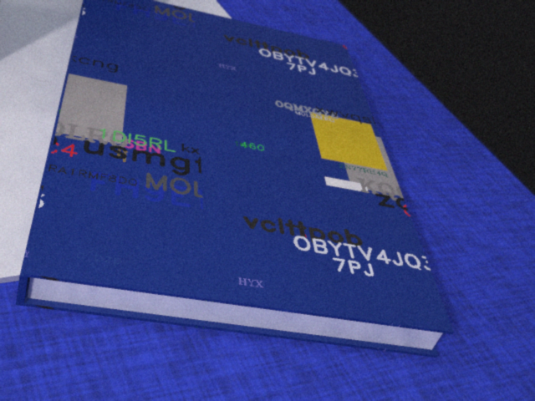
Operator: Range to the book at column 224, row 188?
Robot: The depth is 23.3 cm.
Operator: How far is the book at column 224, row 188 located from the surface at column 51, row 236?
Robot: Looks like 5.9 cm.
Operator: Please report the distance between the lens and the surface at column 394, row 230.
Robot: 24.2 cm.
